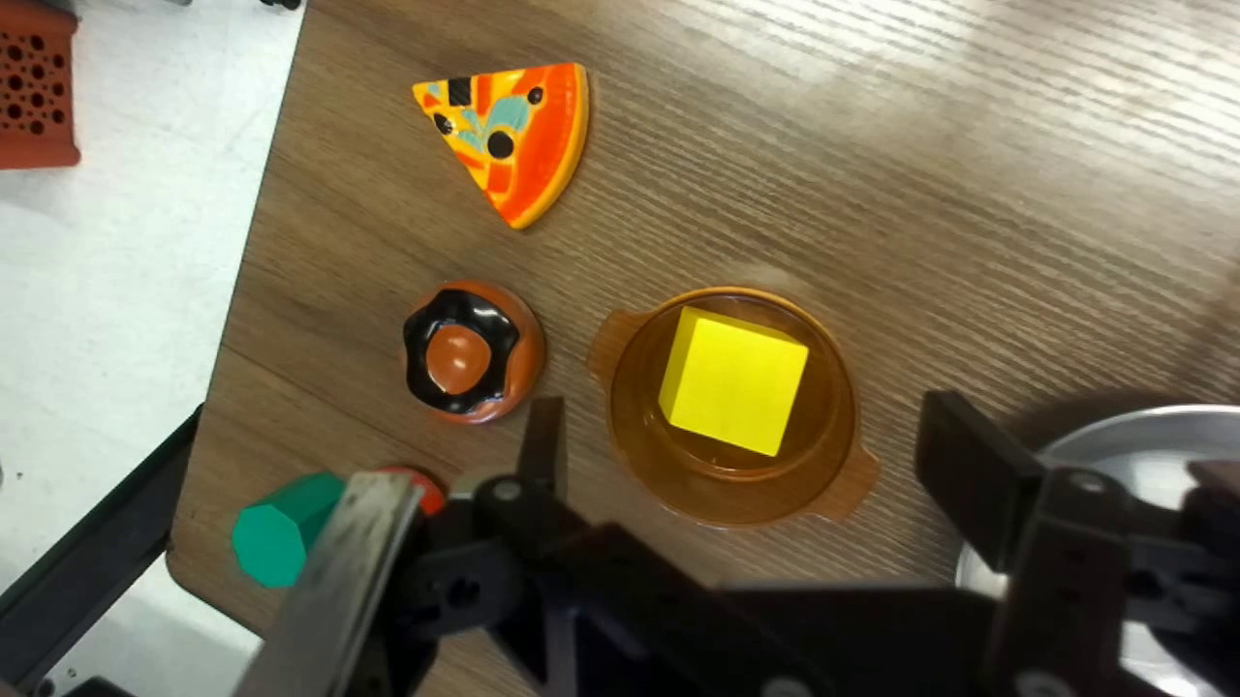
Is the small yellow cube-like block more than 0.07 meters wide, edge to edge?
no

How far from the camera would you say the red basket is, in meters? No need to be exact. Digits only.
1.06

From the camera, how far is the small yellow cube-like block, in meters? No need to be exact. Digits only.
0.25

